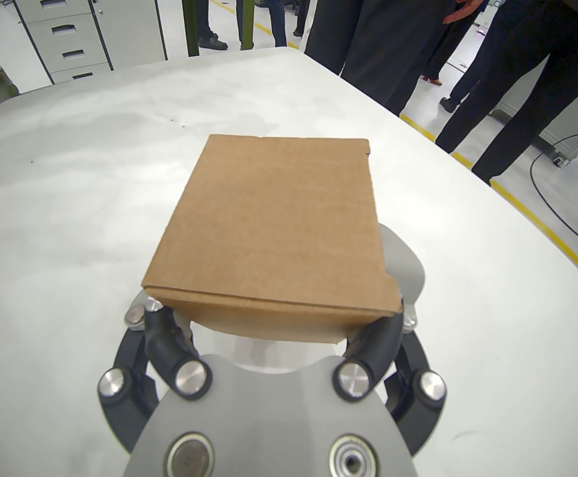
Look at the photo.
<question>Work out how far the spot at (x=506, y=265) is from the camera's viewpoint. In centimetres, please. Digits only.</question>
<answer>23.5</answer>
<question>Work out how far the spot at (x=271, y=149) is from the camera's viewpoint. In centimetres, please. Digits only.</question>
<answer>11.1</answer>
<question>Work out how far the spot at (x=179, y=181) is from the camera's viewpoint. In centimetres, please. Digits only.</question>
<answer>24.9</answer>
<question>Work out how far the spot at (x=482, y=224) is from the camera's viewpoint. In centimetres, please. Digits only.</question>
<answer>26.4</answer>
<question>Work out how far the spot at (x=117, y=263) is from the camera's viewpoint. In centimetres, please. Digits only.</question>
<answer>19.1</answer>
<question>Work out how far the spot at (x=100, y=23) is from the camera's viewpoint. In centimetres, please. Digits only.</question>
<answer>107.0</answer>
